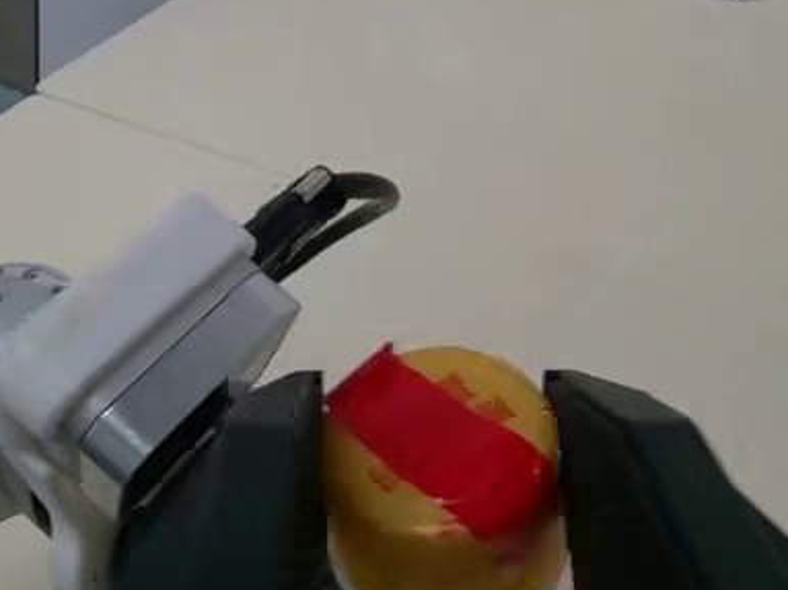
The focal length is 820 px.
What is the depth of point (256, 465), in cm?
7.1
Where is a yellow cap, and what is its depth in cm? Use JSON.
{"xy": [435, 574], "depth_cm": 9.0}
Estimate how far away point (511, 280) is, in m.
0.398
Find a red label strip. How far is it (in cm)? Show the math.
Position in the image: (468, 461)
Edge pixels: (354, 372), (537, 516)
Apparent size = sqrt((537 - 354)**2 + (516 - 372)**2) = 233 px
Physical size ~ 2.8 cm
Distance = focal length * physical size / apparent size = 820 * 2.8 / 233 = 9.9 cm
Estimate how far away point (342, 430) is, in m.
0.094
